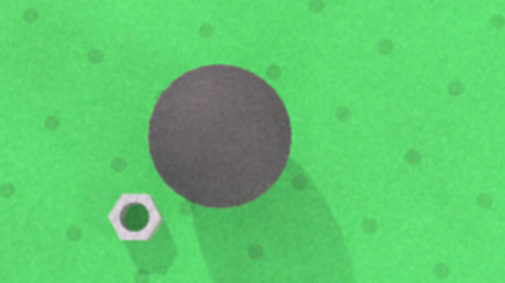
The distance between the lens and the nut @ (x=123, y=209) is 27.1 cm.
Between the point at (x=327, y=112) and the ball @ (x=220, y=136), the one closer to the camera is the ball @ (x=220, y=136).
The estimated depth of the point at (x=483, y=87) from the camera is 28.4 cm.
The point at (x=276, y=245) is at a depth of 27.4 cm.
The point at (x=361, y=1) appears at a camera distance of 29.2 cm.
